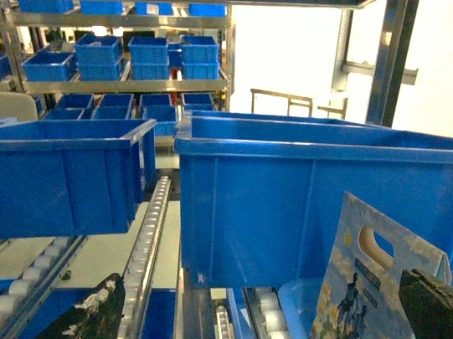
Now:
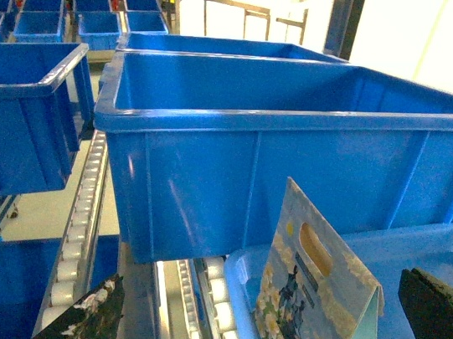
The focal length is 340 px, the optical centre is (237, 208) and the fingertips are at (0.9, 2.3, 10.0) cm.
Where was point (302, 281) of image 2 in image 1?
[363, 285]
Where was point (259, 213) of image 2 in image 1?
[314, 244]
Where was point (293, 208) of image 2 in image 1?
[351, 218]
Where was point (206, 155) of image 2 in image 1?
[265, 180]
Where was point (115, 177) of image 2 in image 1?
[184, 197]
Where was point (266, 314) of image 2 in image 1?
[323, 336]
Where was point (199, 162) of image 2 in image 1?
[259, 187]
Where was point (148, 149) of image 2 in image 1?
[216, 171]
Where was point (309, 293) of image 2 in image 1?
[371, 294]
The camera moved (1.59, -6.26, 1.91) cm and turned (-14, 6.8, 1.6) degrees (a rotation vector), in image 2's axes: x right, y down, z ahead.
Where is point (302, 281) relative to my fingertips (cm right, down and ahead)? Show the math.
Same point in image 1: (363, 285)
Lens distortion: small
Without the rotation = (363, 285) rotated by (14, -6.8, -1.6) degrees = (317, 197)
Disparity in y = 197 - 281 = -84 px
Pixels from centre = 197 - 208 = -11 px
Depth = (focal length × move down - pixels from centre × move ahead) / disparity = (340 × (-6.26) - (-11) × 1.91) / (-84) = (-2128.4 - (-21.01)) / (-84) = -2107.39 / (-84) = 25.1 cm
Right of the camera = (x - centre x) × depth / focal length = (302 - 237) × 25.1 / 340 = 4.8 cm
Down from the camera = (y - centre y) × depth / focal length = (281 - 208) × 25.1 / 340 = 5.4 cm
From the fingertips = (right, down, depth) - fingertips = (4.8, 5.4, 25.1) - (0.9, 2.3, 10.0) = (3.9, 3.1, 15.1) cm
If I closed now, would that point be between the fingertips? no
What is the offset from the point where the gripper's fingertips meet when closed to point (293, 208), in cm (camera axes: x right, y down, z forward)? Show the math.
Same point in image 1: (351, 218)
Lens distortion: small
Without the rotation = (351, 218) rotated by (14, -6.8, -1.6) degrees = (309, 132)
Disparity in y = 132 - 208 = -76 px
Pixels from centre = 132 - 208 = -76 px
Depth = (focal length × move down - pixels from centre × move ahead) / disparity = (340 × (-6.26) - (-76) × 1.91) / (-76) = (-2128.4 - (-145.16)) / (-76) = -1983.24 / (-76) = 26.1 cm
Right of the camera = (x - centre x) × depth / focal length = (293 - 237) × 26.1 / 340 = 4.3 cm
Down from the camera = (y - centre y) × depth / focal length = (208 - 208) × 26.1 / 340 = 0.0 cm
From the fingertips = (right, down, depth) - fingertips = (4.3, 0.0, 26.1) - (0.9, 2.3, 10.0) = (3.4, -2.3, 16.1) cm
If I closed now, would that point be between the fingertips? no
